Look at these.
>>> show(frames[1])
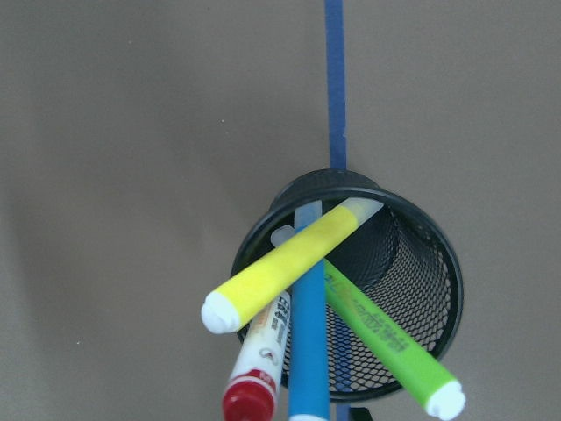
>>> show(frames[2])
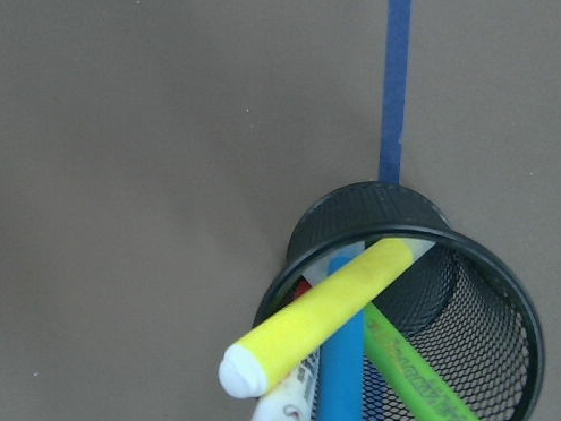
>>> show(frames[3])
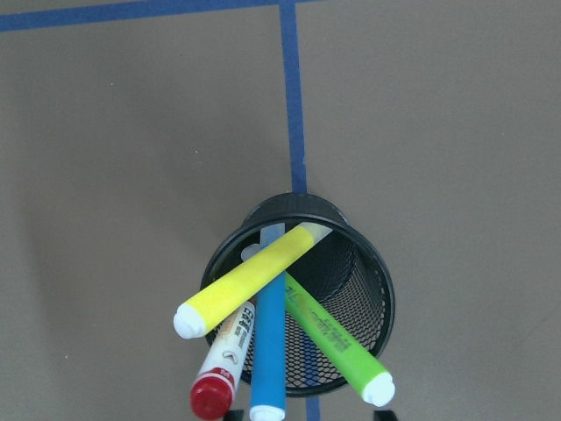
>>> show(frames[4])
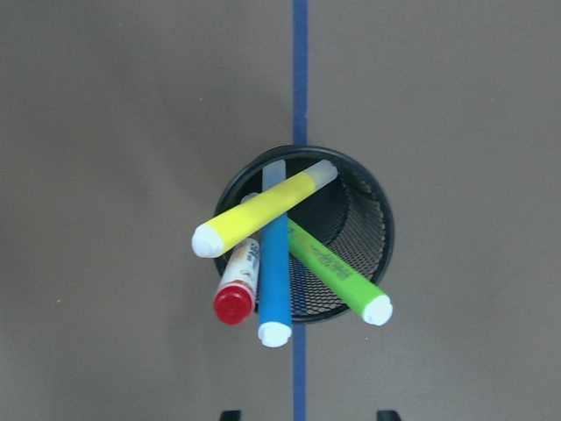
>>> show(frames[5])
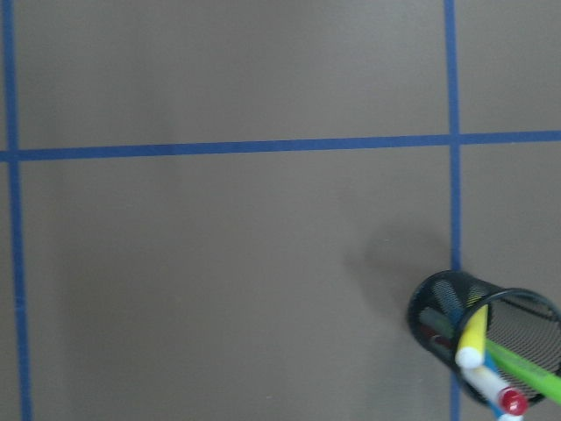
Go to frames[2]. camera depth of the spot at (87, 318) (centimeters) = 27.4
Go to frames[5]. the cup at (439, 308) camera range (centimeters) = 34.2
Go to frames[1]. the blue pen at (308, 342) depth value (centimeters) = 15.8
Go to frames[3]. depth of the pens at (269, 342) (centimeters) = 18.8
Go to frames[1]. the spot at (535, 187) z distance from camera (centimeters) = 23.4
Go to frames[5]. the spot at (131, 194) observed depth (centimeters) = 36.7
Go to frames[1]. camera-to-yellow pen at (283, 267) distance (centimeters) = 15.8
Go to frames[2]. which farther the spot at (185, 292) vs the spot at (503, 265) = spot at (185, 292)
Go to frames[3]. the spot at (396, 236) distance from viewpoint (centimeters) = 27.4
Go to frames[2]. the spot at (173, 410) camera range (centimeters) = 28.1
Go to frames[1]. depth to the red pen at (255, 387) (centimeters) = 11.6
